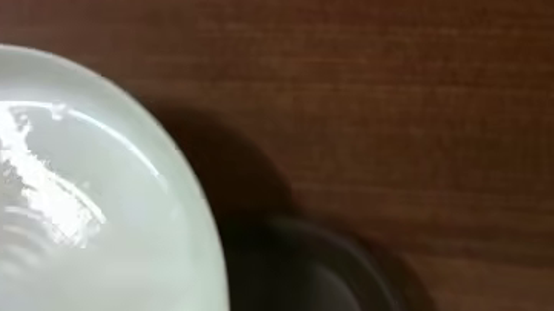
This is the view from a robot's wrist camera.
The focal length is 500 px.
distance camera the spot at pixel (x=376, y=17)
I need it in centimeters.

21.4

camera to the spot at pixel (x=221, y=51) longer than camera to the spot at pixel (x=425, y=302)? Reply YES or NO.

YES

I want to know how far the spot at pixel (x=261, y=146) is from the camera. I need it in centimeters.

20.5

